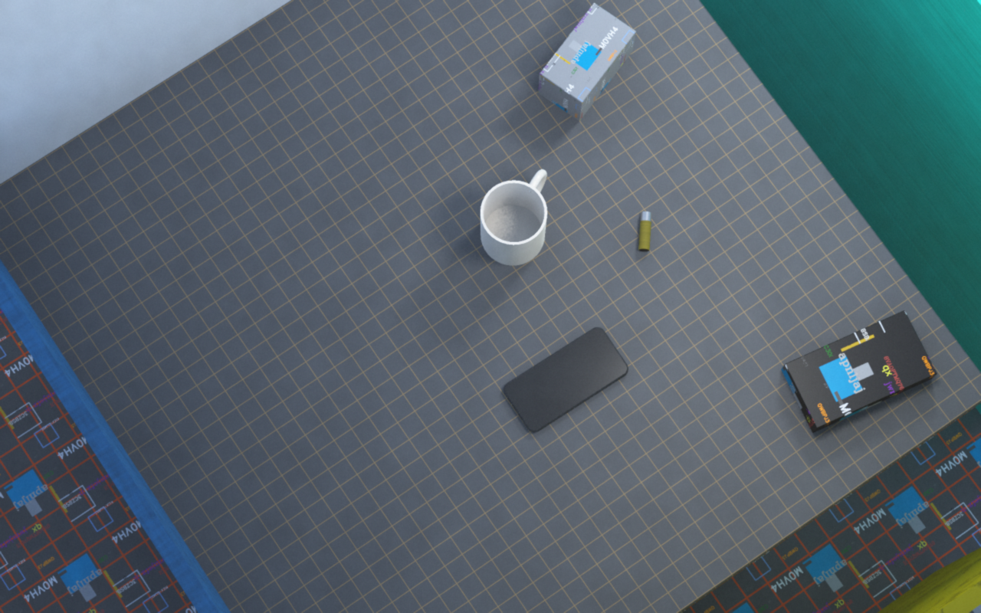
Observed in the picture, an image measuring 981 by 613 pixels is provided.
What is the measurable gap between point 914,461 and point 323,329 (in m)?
1.271

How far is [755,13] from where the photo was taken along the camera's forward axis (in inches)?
130.82

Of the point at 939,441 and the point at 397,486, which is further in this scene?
the point at 939,441

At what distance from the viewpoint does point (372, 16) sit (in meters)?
2.740

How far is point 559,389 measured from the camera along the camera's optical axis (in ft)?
8.579

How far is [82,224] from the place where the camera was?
8.768 feet

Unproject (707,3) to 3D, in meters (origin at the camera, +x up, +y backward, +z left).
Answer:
(0.509, -3.502, -0.365)

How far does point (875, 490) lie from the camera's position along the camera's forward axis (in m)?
3.475

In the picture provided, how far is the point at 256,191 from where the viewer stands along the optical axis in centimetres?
268.3

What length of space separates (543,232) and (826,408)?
16.24 inches

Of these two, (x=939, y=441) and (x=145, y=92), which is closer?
(x=145, y=92)

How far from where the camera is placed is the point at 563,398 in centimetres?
261.2

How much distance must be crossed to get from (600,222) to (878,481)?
103.1 cm

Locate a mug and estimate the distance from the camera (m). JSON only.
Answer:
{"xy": [514, 221], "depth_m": 2.671}

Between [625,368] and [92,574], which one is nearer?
[625,368]

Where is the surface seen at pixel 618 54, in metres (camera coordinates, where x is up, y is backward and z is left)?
(0.321, -2.649, -0.162)

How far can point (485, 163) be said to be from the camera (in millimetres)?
2693

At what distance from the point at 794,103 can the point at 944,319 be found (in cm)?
42.9

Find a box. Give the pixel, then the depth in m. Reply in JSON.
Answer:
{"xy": [586, 61], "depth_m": 2.647}
